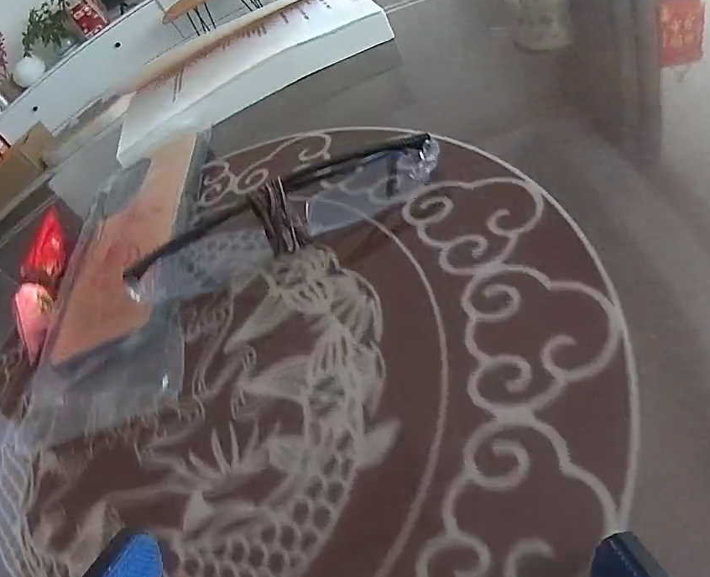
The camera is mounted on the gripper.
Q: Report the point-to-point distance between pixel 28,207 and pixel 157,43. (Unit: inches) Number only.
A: 93.1
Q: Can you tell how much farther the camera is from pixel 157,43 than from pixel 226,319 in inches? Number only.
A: 84.5
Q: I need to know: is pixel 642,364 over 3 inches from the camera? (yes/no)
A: yes
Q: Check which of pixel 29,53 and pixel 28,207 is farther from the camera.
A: pixel 29,53
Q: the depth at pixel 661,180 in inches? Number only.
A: 6.7
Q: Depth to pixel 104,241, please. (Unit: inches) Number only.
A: 10.8
